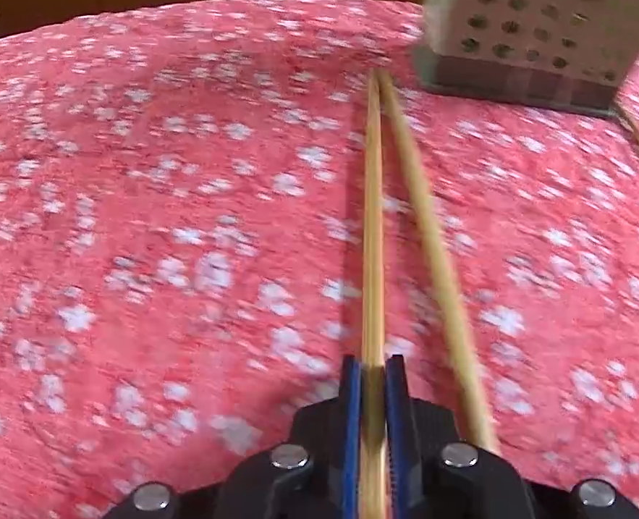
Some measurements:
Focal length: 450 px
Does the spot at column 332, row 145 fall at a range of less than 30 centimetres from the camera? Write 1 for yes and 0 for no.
1
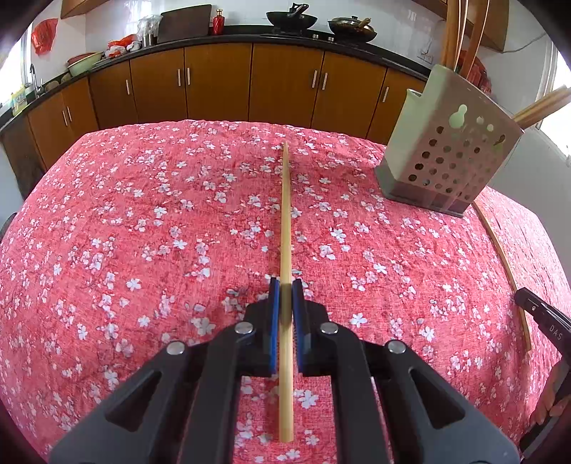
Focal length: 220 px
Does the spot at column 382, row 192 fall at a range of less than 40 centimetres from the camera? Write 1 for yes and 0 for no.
1
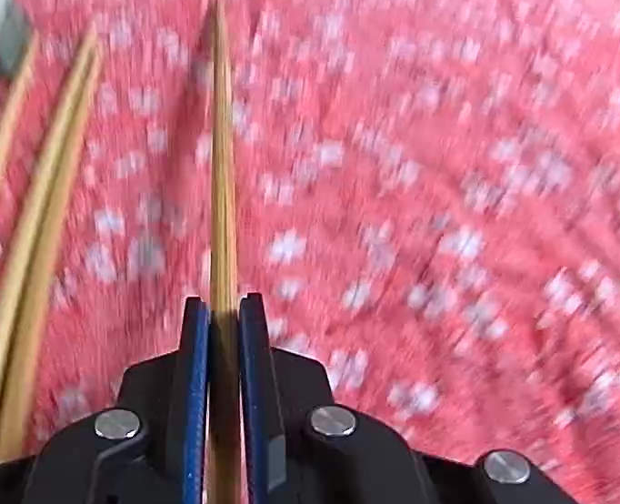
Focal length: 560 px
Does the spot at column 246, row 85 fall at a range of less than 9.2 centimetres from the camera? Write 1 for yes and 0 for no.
0
